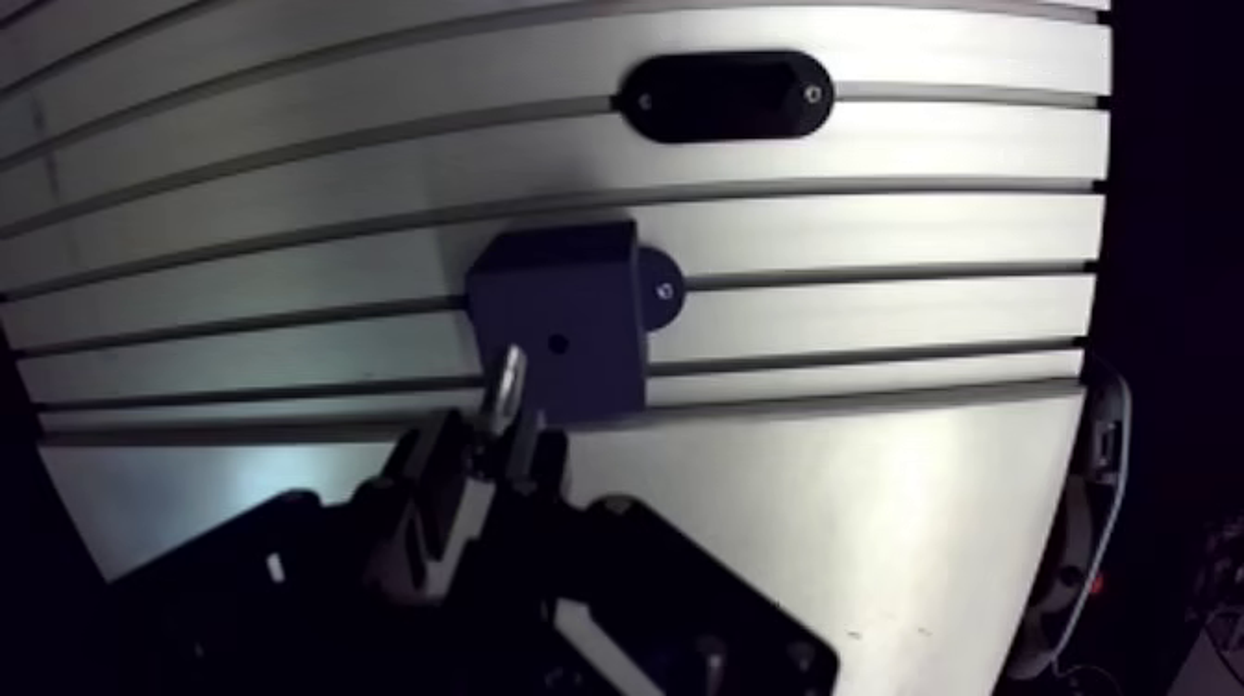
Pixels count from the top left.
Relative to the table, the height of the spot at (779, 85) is 15mm.
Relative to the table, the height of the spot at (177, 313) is 0mm.
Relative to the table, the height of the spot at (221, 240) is 0mm.
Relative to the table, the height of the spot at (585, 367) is 67mm.
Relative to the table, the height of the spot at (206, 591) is 287mm.
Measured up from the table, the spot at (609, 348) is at 67mm.
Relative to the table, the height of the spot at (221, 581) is 284mm.
